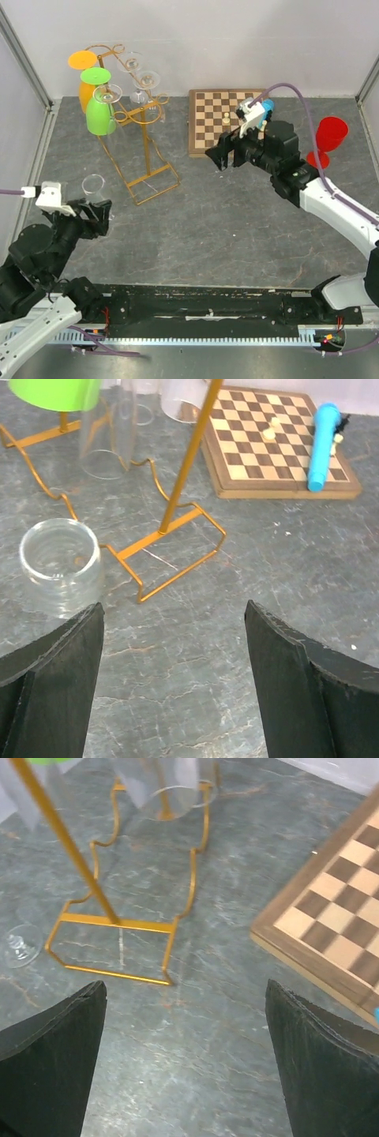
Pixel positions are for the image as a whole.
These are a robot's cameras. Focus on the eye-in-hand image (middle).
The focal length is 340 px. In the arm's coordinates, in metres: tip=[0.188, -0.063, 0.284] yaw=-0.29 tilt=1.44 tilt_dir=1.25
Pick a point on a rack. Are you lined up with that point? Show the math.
Rack: at (191, 458)
Going straight down, the gripper lands at: (127, 716)
Offset right in the picture ~ 0.037 m
Offset up in the picture ~ 0.226 m
Picture right, in the arm's axes = (cos(yaw), sin(yaw)) = (cos(-0.29), sin(-0.29)) = (0.958, -0.286)
Picture up, in the arm's axes = (-sin(yaw), cos(yaw)) = (0.286, 0.958)
Move = offset right * picture right + offset up * picture up = 0.037 * (0.958, -0.286) + 0.226 * (0.286, 0.958) = (0.100, 0.206) m
New position = tip + move = (0.188, -0.063) + (0.100, 0.206) = (0.288, 0.143) m
Distance to move = sqrt(0.100**2 + 0.206**2) = 0.229 m
Lined up (within 0.02 m)? 0.229 >= 0.02, so no
